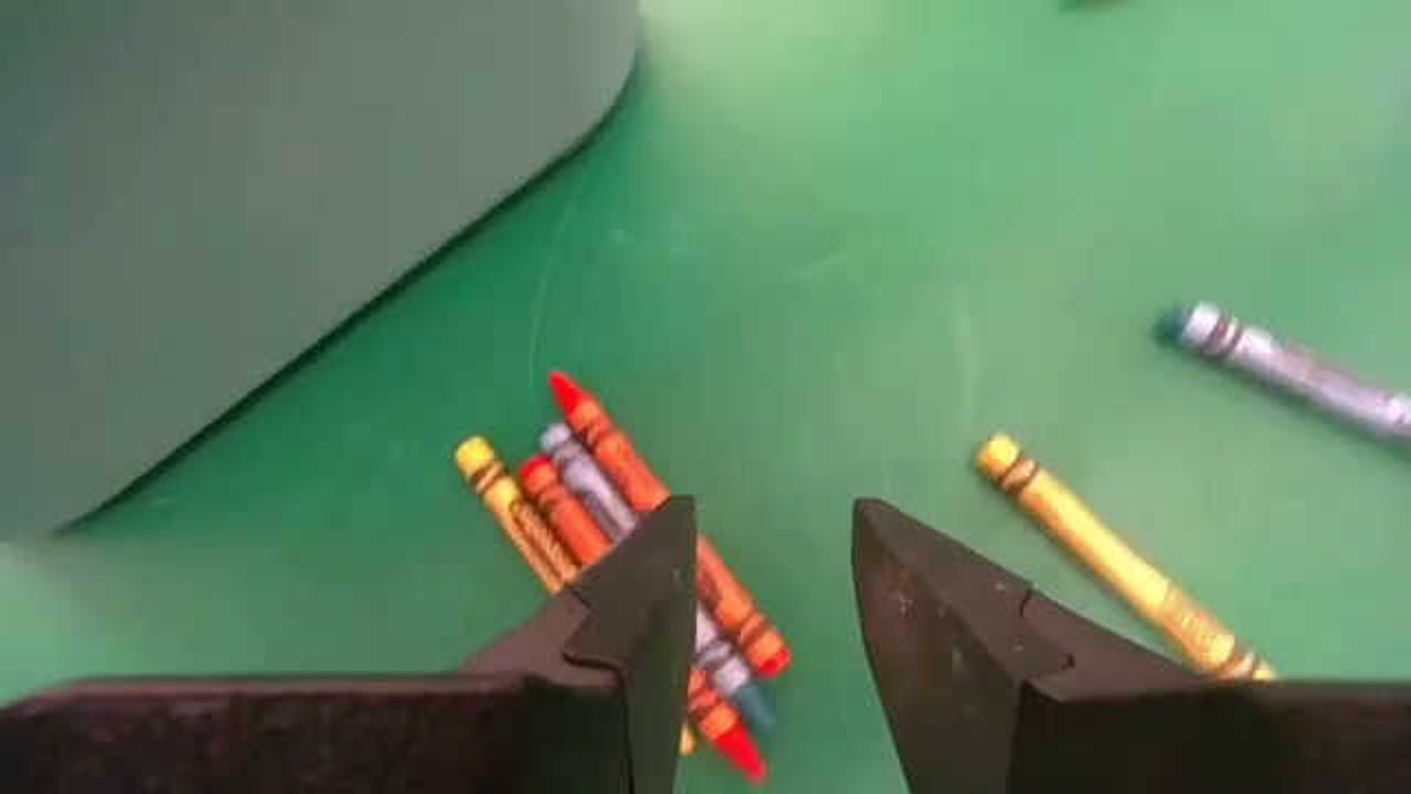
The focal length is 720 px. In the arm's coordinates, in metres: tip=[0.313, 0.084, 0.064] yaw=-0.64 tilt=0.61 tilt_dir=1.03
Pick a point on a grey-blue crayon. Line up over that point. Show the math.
Grey-blue crayon: at (1202, 329)
Going straight down, the gripper lands at: (772, 553)
Gap right in the picture ~ 0.105 m
Gap up in the picture ~ 0.052 m
Picture right, in the arm's axes = (cos(yaw), sin(yaw)) = (cos(-0.64), sin(-0.64)) = (0.802, -0.597)
Picture up, in the arm's axes = (-sin(yaw), cos(yaw)) = (0.597, 0.802)
Move = gap right * picture right + gap up * picture up = 0.105 * (0.802, -0.597) + 0.052 * (0.597, 0.802) = (0.115, -0.021) m
New position = tip + move = (0.313, 0.084) + (0.115, -0.021) = (0.428, 0.063) m
Distance to move = sqrt(0.115**2 + (-0.021)**2) = 0.117 m
Lined up before moving (within 0.02 m)? 0.117 >= 0.02, so no
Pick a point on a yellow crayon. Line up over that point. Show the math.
Yellow crayon: at (1158, 598)
Going straight down, the gripper lands at: (772, 553)
Gap right in the picture ~ 0.086 m
Gap up in the picture ~ -0.011 m
Picture right, in the arm's axes = (cos(yaw), sin(yaw)) = (cos(-0.64), sin(-0.64)) = (0.802, -0.597)
Picture up, in the arm's axes = (-sin(yaw), cos(yaw)) = (0.597, 0.802)
Move = gap right * picture right + gap up * picture up = 0.086 * (0.802, -0.597) + (-0.011) * (0.597, 0.802) = (0.062, -0.060) m
New position = tip + move = (0.313, 0.084) + (0.062, -0.060) = (0.375, 0.024) m
Distance to move = sqrt(0.062**2 + (-0.060)**2) = 0.086 m
Lined up before moving (within 0.02 m)? 0.086 >= 0.02, so no
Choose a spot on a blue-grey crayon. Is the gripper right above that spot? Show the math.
Blue-grey crayon: at (722, 662)
Going straight down, the gripper lands at: (772, 553)
Gap right in the picture ~ -0.013 m
Gap up in the picture ~ -0.025 m
Picture right, in the arm's axes = (cos(yaw), sin(yaw)) = (cos(-0.64), sin(-0.64)) = (0.802, -0.597)
Picture up, in the arm's axes = (-sin(yaw), cos(yaw)) = (0.597, 0.802)
Move = gap right * picture right + gap up * picture up = -0.013 * (0.802, -0.597) + (-0.025) * (0.597, 0.802) = (-0.025, -0.012) m
New position = tip + move = (0.313, 0.084) + (-0.025, -0.012) = (0.288, 0.072) m
Distance to move = sqrt((-0.025)**2 + (-0.012)**2) = 0.028 m
Lined up (within 0.02 m)? 0.028 >= 0.02, so no
